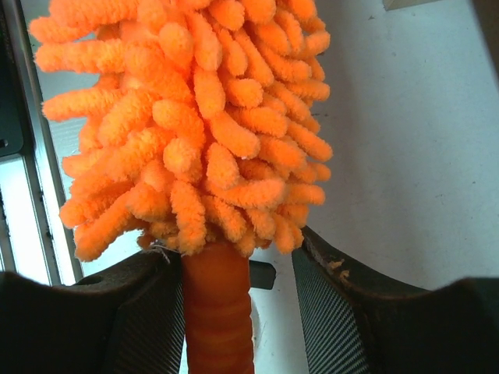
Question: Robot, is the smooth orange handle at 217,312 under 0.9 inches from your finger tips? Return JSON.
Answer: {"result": false}

